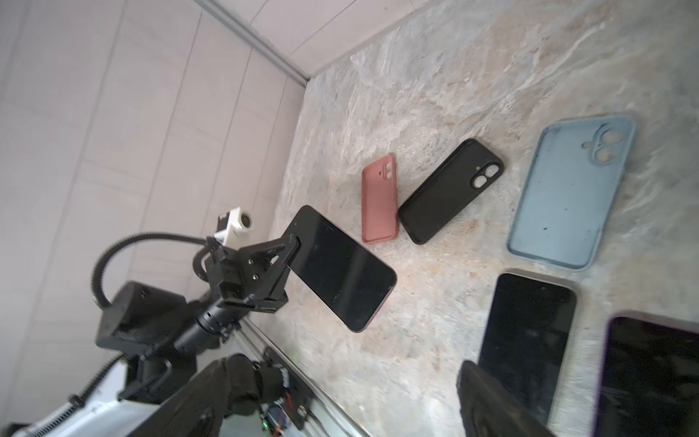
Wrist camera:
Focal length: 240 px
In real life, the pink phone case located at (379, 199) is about 154 mm long.
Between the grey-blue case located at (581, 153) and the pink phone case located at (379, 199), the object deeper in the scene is the pink phone case.
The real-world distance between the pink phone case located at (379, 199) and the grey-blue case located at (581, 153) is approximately 266 mm.
